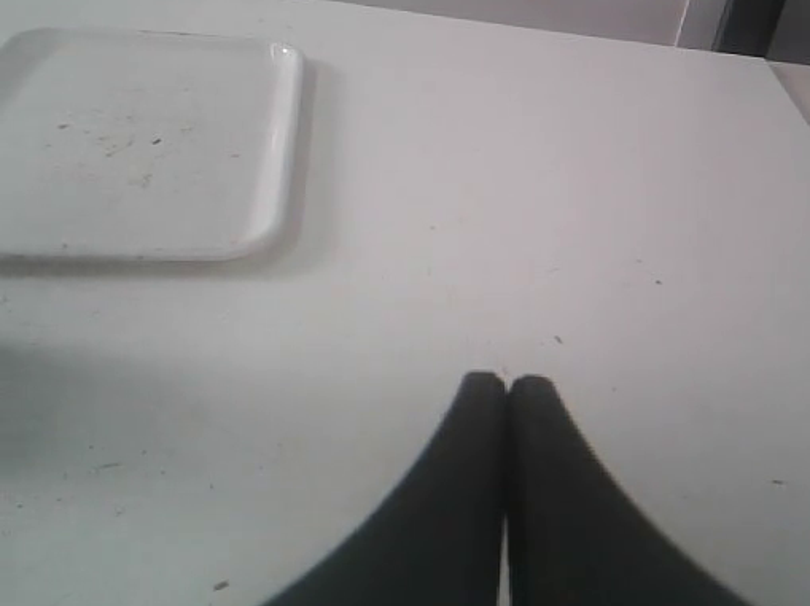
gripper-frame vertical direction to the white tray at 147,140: down
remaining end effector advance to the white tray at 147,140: 14.4 in
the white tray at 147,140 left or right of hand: left
